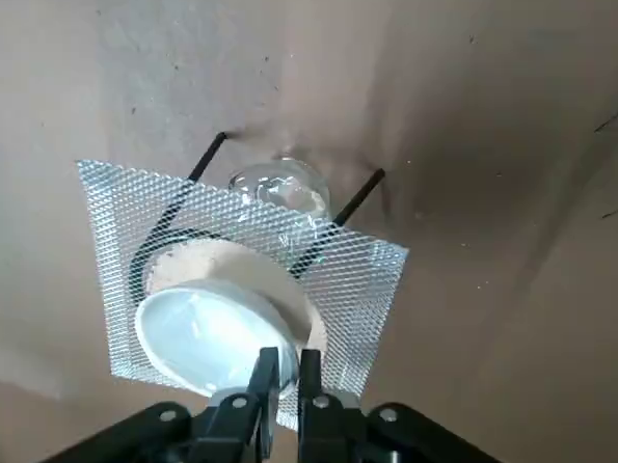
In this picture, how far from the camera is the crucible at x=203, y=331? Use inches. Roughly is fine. 6 inches
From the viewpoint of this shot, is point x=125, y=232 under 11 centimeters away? no
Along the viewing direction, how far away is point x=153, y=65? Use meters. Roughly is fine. 0.26 meters
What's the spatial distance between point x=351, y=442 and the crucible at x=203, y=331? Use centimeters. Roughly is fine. 9 centimeters
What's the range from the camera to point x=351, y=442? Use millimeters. 87 millimeters
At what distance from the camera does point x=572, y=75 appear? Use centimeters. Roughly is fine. 20 centimeters
